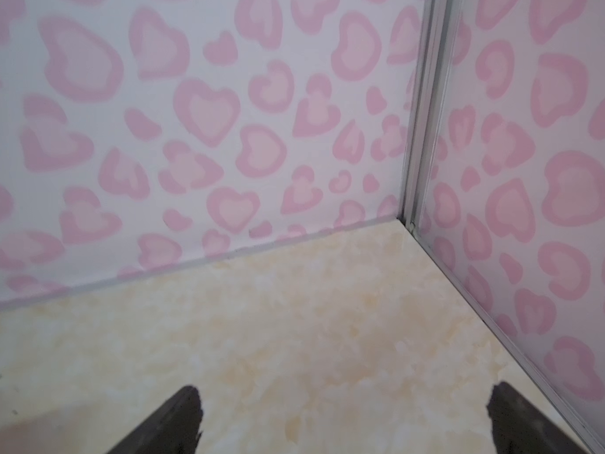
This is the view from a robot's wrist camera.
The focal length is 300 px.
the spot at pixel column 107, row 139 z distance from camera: 0.378 m
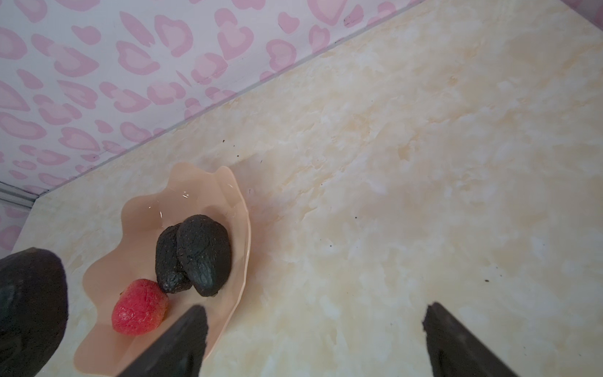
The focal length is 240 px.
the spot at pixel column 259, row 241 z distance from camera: 0.327 m
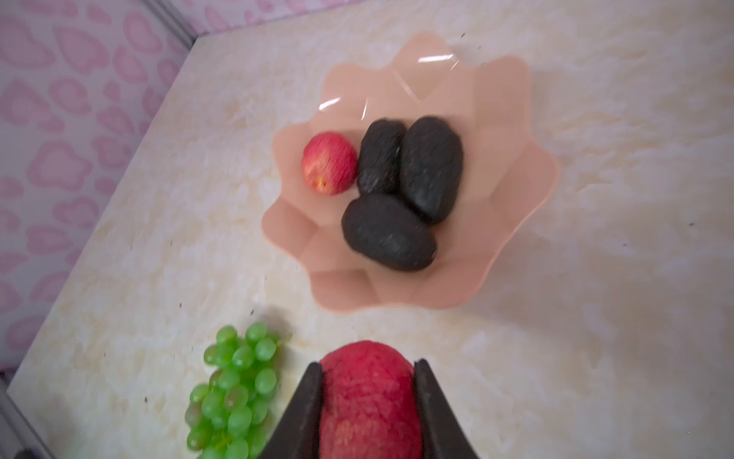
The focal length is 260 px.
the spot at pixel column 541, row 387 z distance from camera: 0.188 m
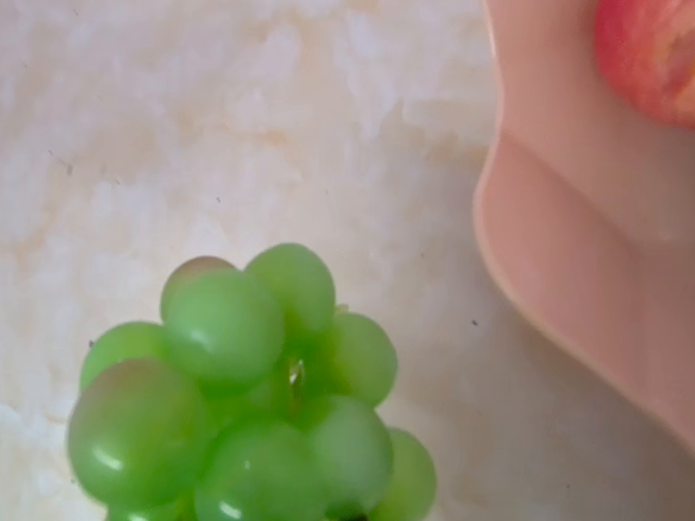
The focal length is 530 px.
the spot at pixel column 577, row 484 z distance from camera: 0.172 m
